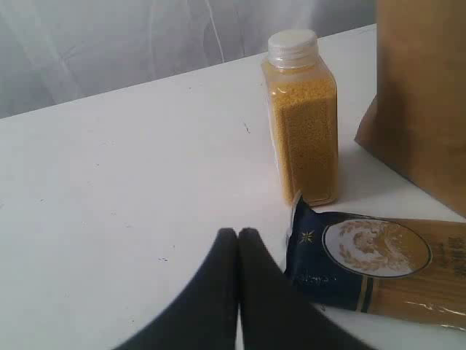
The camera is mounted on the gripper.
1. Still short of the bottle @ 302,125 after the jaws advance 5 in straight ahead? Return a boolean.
True
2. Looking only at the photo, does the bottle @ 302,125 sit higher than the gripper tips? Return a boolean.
True
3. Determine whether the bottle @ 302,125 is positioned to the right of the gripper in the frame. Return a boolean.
True
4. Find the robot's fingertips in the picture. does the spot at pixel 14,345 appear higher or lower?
Lower
